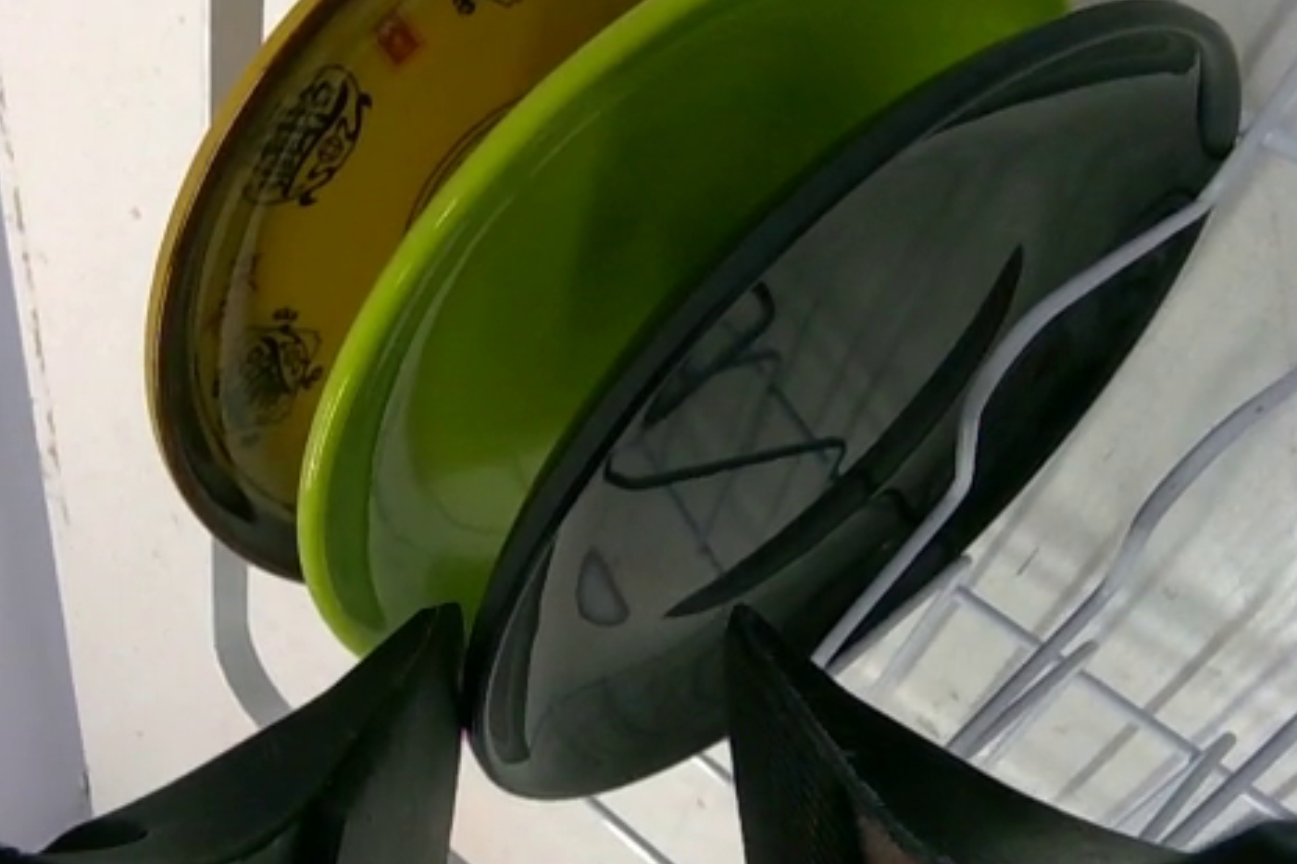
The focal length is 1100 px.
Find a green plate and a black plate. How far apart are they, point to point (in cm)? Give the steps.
Green plate: pixel (662, 143), depth ≈ 13.4 cm
Black plate: pixel (759, 451), depth ≈ 14.1 cm
Difference in the image plane ≈ 4.0 cm
Depth difference = 14.1 − 13.4 = 0.7 cm
Straight-line distance = √(difference in the image plane² + depth difference²) = √(4.0² + 0.7²) = 4.1 cm
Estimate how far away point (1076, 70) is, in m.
0.12
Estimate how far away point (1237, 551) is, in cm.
21.8
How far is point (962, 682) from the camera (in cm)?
27.4
